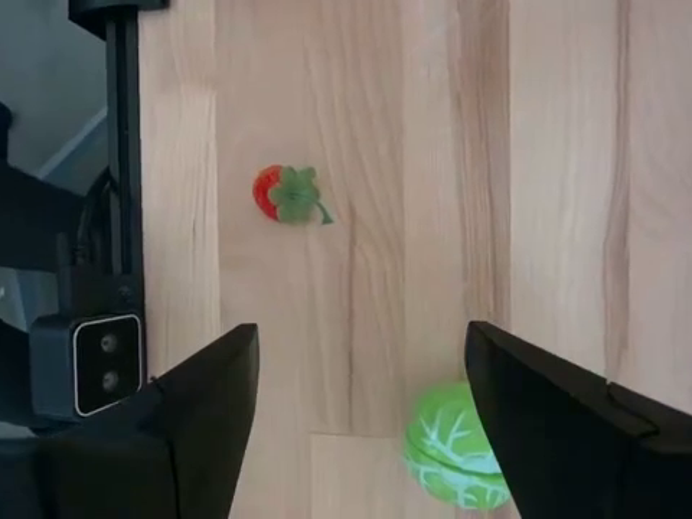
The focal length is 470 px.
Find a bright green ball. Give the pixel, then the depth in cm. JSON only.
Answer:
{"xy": [456, 441], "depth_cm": 17.7}

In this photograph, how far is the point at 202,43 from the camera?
23.3cm

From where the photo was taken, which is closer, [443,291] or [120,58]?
[443,291]

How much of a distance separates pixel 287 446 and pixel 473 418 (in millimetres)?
99

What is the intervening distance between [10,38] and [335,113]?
44.06 inches

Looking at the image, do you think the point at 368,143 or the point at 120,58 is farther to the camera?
the point at 120,58

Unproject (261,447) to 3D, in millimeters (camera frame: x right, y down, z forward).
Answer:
(-43, 96, 234)

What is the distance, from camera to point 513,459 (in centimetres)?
8.6

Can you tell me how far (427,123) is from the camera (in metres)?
0.216

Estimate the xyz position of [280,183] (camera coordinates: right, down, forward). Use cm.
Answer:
(-3.0, -3.4, 20.9)

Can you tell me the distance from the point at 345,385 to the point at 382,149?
11.4cm

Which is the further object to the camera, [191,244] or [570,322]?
[191,244]

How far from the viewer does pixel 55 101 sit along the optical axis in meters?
0.938

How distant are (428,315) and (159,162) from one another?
0.517ft

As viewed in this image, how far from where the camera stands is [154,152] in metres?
0.239

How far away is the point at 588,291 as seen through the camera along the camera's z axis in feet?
0.678

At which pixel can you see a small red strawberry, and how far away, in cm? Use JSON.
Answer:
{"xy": [284, 192], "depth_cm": 21.0}

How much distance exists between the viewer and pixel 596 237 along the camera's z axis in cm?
20.6

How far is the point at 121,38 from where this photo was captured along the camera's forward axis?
24.1 centimetres
